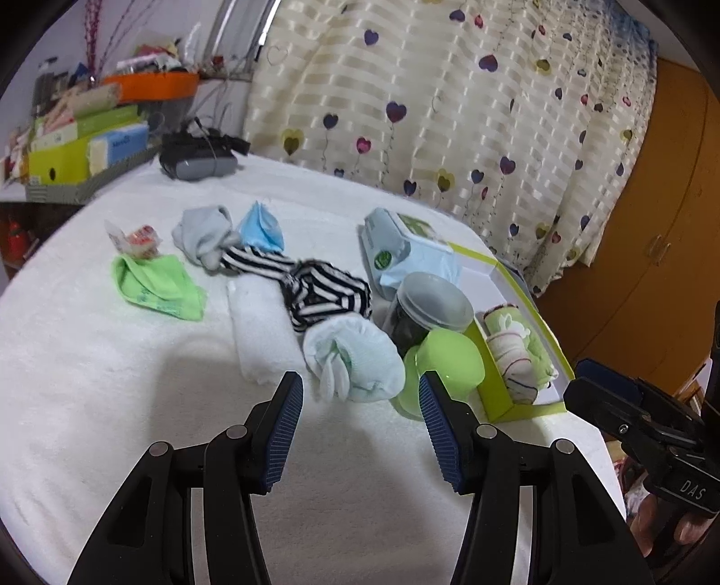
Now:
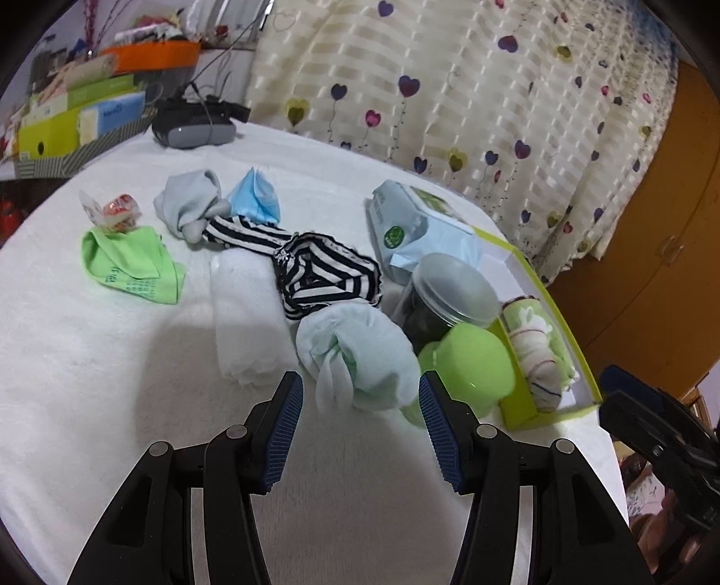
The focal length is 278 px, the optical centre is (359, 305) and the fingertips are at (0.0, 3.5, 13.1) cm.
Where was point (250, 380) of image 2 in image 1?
[267, 379]
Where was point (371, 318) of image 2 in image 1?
[363, 327]
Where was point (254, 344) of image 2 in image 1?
[269, 352]
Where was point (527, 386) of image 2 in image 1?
[503, 382]
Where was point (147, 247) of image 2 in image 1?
[171, 273]
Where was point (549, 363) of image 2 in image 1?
[524, 361]
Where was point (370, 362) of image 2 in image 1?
[363, 361]
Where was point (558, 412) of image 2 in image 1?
[537, 405]
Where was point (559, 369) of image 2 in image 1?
[535, 366]
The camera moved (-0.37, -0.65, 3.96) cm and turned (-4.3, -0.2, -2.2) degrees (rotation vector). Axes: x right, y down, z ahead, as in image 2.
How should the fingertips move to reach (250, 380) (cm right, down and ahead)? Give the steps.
In image 1: (267, 379)
Lens distortion: small
With the camera's turn undone = (267, 379) rotated by (4.3, 0.2, 2.2) degrees = (267, 354)
Parallax in y = 354 − 380 = -26 px
Pixels from centre = 354 − 305 = 49 px
Depth = (focal length × move down − pixels from centre × move ahead) ÷ parallax = (278 × (-0.65) − 49 × 3.96) ÷ (-26) = (-180.7 − 194.04) ÷ (-26) = -374.74 ÷ (-26) = 14.4 cm
Right of the camera ≈ -6.1 cm
Down from the camera ≈ 4.2 cm
From the fingertips = (right, down, depth) − fingertips = (-6.1, 4.2, 14.4) − (0.0, 3.5, 13.1) = (-6.1, 0.7, 1.3) cm
Is that point where the fingertips would close? no
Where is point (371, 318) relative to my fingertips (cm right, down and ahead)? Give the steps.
In image 1: (363, 327)
Lens distortion: small
With the camera's turn undone = (363, 327) rotated by (4.3, 0.2, 2.2) degrees = (364, 306)
Parallax in y = 306 − 318 = -12 px
Pixels from centre = 306 − 305 = 1 px
Depth = (focal length × move down − pixels from centre × move ahead) ÷ parallax = (278 × (-0.65) − 1 × 3.96) ÷ (-12) = (-180.7 − 3.96) ÷ (-12) = -184.66 ÷ (-12) = 15.4 cm
Right of the camera = (x − centre x) × depth ÷ focal length = (371 − 359) × 15.4 ÷ 278 = 0.7 cm
Down from the camera = (y − centre y) × depth ÷ focal length = (318 − 305) × 15.4 ÷ 278 = 0.7 cm
From the fingertips = (right, down, depth) − fingertips = (0.7, 0.7, 15.4) − (0.0, 3.5, 13.1) = (0.7, -2.8, 2.3) cm
Is that point where the fingertips would close? no
